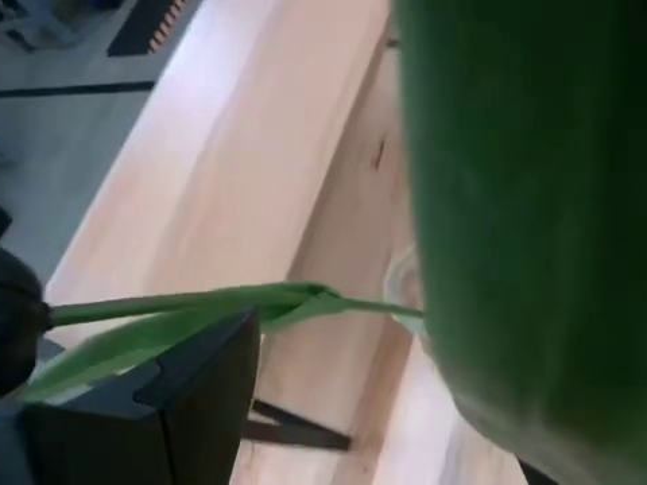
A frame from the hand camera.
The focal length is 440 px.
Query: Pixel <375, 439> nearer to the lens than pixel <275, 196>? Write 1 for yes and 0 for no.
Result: 0
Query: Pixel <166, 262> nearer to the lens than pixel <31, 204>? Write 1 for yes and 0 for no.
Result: 1
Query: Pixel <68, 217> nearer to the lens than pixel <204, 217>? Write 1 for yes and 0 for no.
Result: 0
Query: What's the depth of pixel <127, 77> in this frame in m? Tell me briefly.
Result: 2.348m or so.
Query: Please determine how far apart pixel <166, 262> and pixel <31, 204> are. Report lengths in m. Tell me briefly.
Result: 2.424m
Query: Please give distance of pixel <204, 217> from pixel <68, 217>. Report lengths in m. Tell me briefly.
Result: The distance is about 2.110m.
